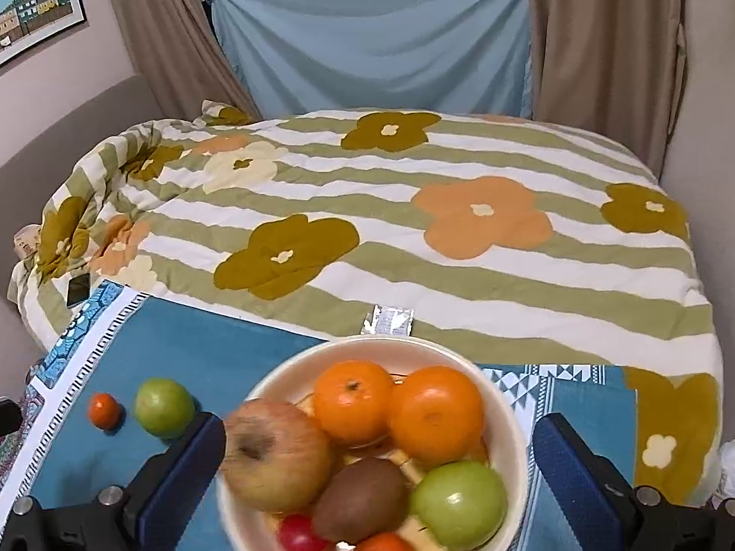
In reality, the tangerine at [436, 413] is 55 mm wide.
From the look of it, the green apple at [460, 499] is 174 mm from the camera.
From where the picture was taken, the kiwi at [364, 501] is about 182 mm away.
Looking through the camera, the tangerine at [436, 413] is about 189 mm away.
The red fruit at [298, 539] appears at a camera distance of 186 mm.
